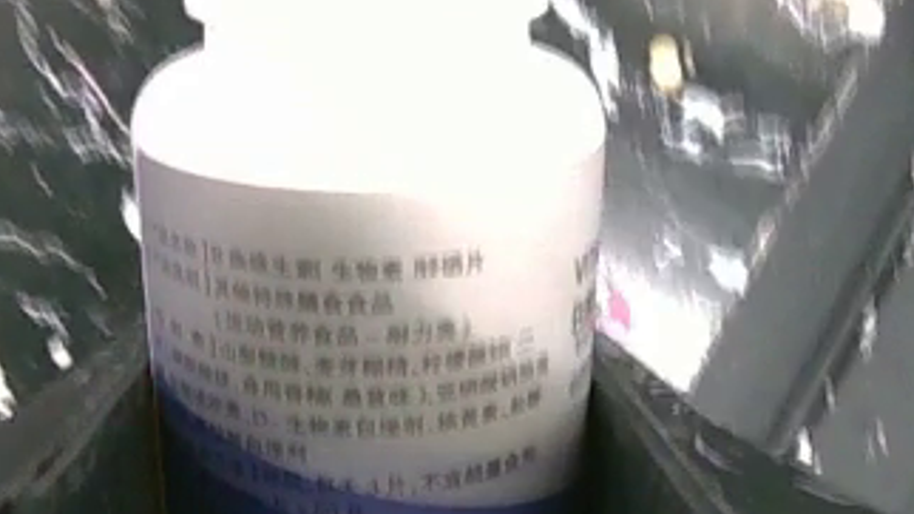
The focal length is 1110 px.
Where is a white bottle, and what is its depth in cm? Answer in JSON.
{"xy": [370, 168], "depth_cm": 9.7}
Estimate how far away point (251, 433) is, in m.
0.108
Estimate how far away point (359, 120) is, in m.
0.098
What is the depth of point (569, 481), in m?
0.121
